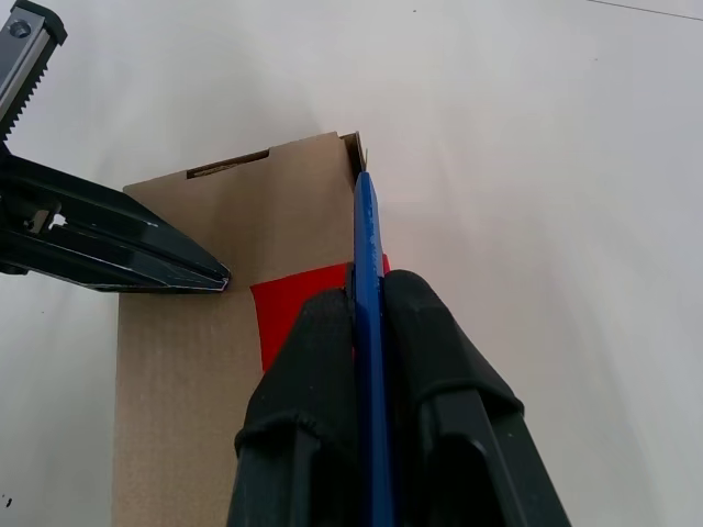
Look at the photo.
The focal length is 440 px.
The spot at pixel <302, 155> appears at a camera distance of 6.3 in.
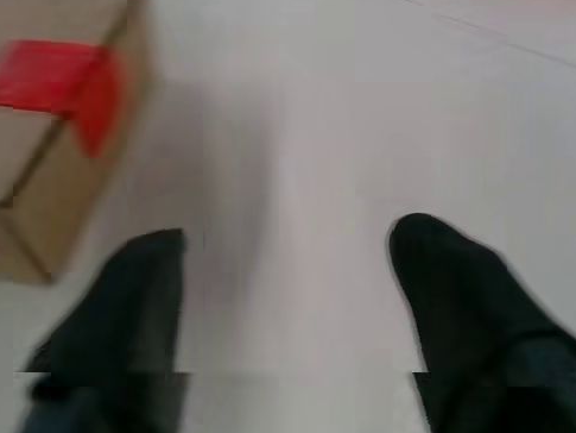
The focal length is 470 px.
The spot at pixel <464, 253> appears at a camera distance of 3.1 in.
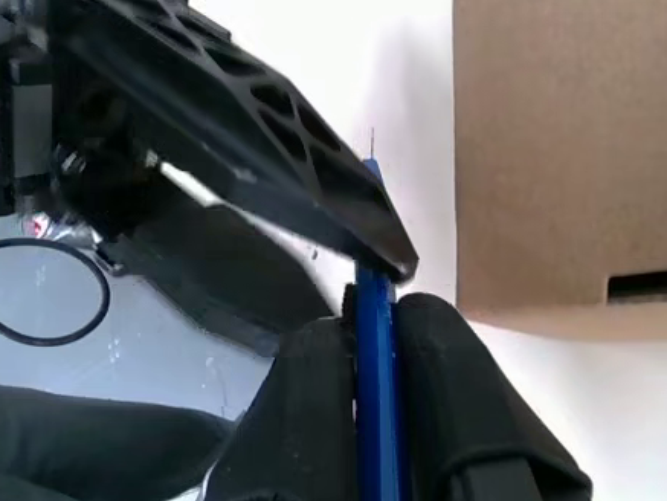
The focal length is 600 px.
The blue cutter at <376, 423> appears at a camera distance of 2.7 in.
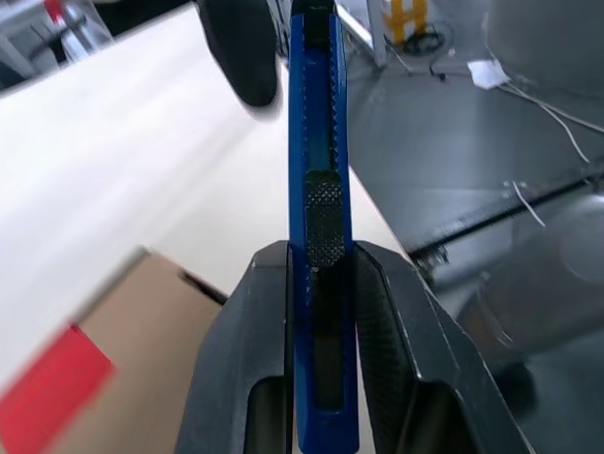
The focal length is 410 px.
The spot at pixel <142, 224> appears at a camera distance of 12.3 in.
